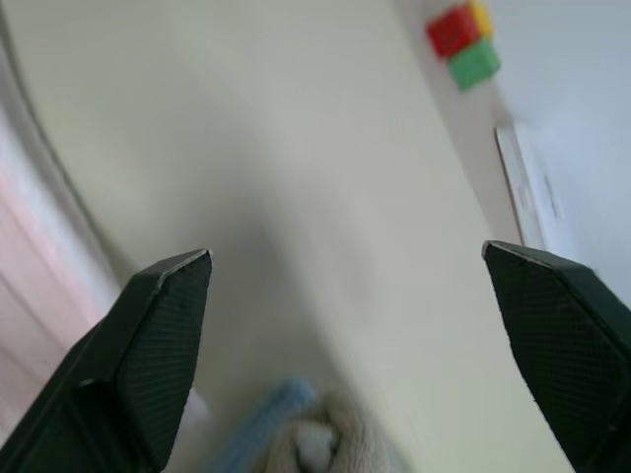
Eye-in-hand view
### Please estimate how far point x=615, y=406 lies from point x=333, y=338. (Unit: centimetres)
17.0 centimetres

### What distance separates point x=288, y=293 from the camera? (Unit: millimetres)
210 millimetres

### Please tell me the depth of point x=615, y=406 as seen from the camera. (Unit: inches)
2.4 inches

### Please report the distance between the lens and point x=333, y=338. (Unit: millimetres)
224 millimetres

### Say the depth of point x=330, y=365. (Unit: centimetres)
21.8 centimetres

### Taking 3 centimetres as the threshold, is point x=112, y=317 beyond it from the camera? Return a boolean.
true

